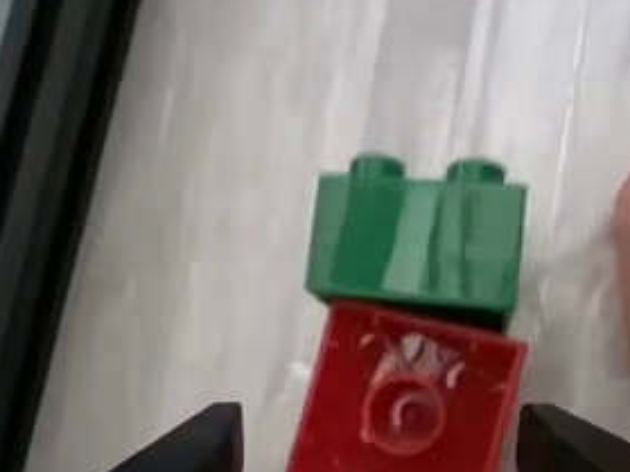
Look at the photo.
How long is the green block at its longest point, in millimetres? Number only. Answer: 33
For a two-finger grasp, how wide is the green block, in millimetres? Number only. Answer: 21
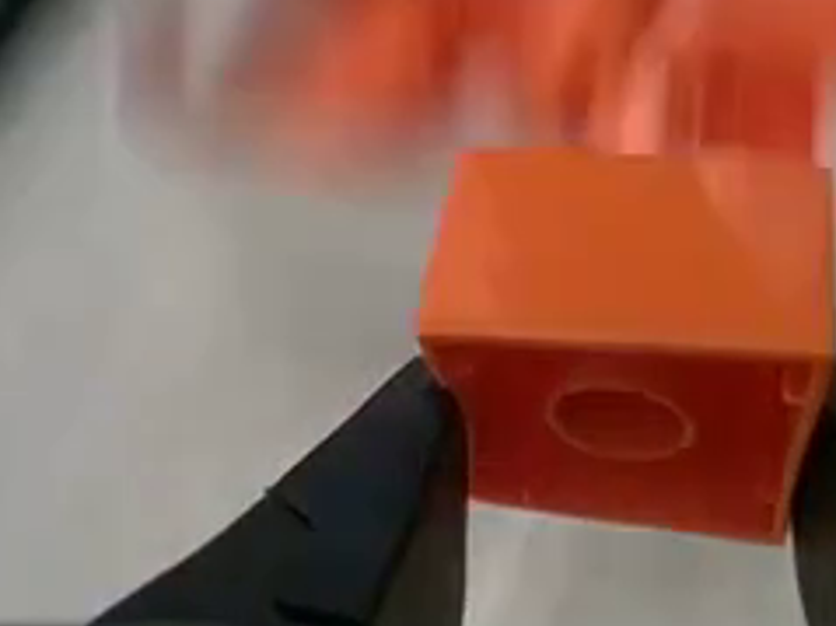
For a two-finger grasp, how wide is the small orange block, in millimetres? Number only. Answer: 32
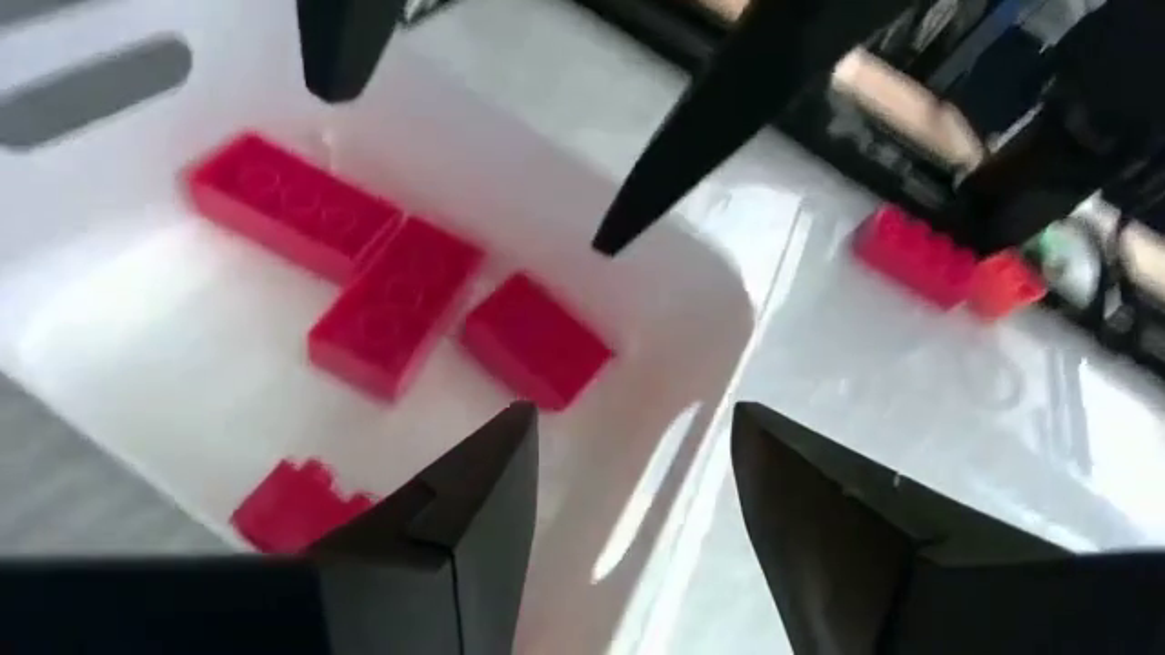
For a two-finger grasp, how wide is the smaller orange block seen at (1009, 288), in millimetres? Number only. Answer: 40
